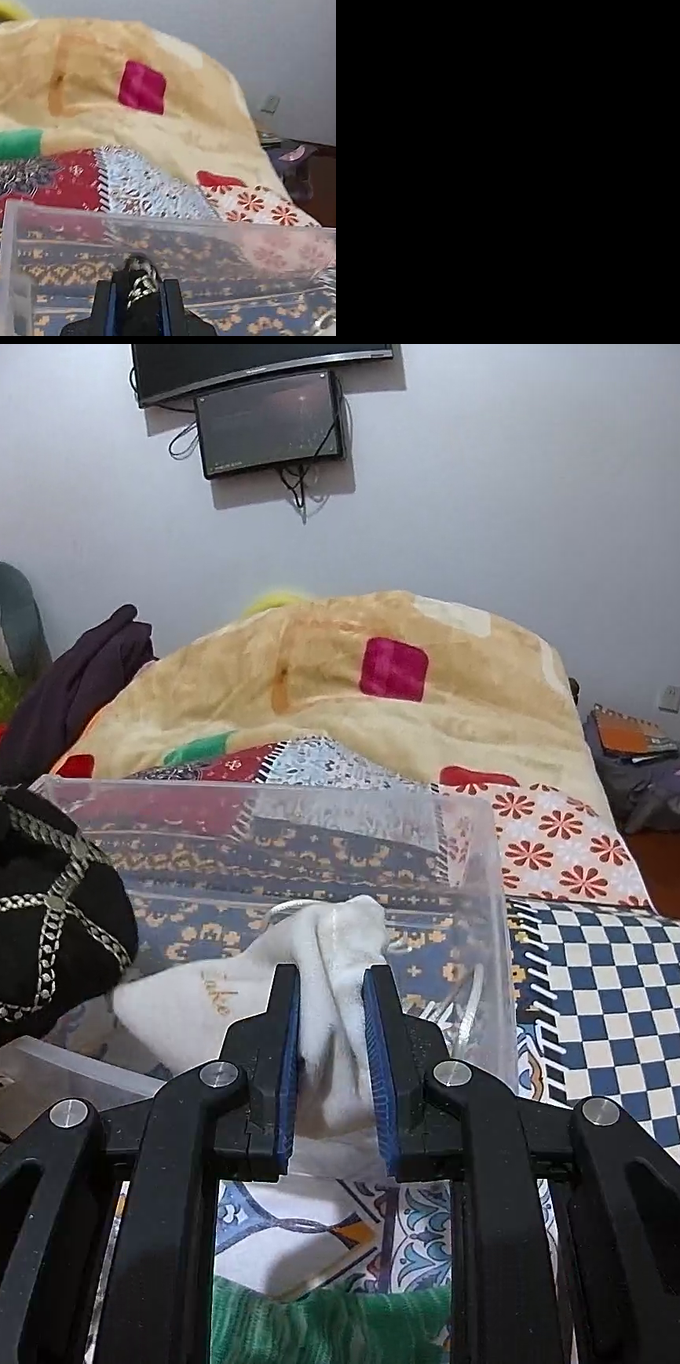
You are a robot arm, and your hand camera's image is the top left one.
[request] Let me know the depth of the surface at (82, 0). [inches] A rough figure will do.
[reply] 50in.
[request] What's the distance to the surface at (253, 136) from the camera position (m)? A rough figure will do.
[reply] 0.73m.
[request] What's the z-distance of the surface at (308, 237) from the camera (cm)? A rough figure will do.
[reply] 27cm.
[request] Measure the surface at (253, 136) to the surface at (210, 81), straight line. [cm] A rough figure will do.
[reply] 14cm.
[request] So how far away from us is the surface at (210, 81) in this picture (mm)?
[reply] 721mm.
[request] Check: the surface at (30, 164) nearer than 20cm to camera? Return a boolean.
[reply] False
